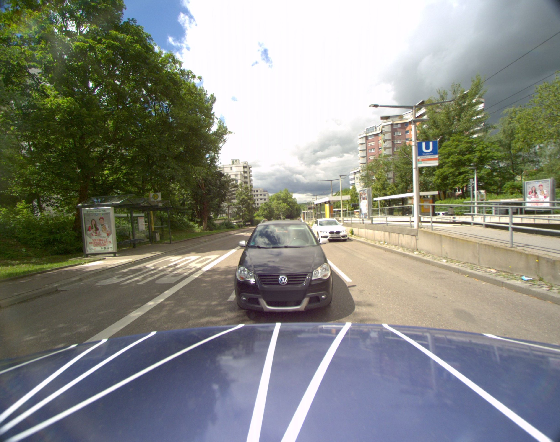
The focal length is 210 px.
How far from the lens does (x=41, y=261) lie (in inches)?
384

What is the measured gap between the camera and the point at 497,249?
5023 millimetres

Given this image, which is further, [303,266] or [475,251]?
[475,251]

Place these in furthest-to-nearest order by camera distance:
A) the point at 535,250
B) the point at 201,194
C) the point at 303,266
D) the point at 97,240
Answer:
the point at 201,194
the point at 97,240
the point at 535,250
the point at 303,266

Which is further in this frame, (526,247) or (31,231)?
(31,231)

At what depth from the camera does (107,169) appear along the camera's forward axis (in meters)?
15.2

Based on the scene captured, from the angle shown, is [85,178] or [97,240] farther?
[85,178]

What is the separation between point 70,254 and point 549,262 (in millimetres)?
17745

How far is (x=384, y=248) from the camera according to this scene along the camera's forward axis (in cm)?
937

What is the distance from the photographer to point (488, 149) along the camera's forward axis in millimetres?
34177

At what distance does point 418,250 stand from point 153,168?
14.2m

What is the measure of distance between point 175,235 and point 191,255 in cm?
1270

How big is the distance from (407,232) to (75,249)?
642 inches

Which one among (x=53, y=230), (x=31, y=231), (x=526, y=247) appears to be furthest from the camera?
(x=53, y=230)

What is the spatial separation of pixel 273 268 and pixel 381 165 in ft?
225

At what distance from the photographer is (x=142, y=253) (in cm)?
1087

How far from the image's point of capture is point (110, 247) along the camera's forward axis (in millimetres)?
9019

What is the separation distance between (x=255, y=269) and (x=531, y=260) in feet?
18.0

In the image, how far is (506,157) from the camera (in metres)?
41.1

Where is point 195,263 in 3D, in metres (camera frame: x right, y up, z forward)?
(-3.29, -1.66, 8.10)

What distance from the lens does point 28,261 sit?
374 inches

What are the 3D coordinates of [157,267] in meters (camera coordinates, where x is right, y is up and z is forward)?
(-4.64, -1.74, 7.81)

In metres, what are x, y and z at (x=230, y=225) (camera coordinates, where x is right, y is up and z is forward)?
(-9.38, -0.92, 39.04)
